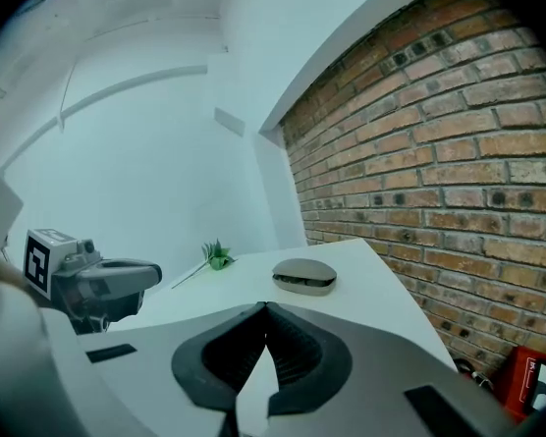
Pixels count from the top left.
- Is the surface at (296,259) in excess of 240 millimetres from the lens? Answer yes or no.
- yes
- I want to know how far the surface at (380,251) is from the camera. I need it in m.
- ~0.491 metres
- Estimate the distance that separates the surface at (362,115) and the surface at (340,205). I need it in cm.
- ~37.1 centimetres
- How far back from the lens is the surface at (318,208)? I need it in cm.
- ~77.9 centimetres
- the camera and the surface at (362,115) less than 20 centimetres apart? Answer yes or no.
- no
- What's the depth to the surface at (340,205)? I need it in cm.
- ~63.8 centimetres
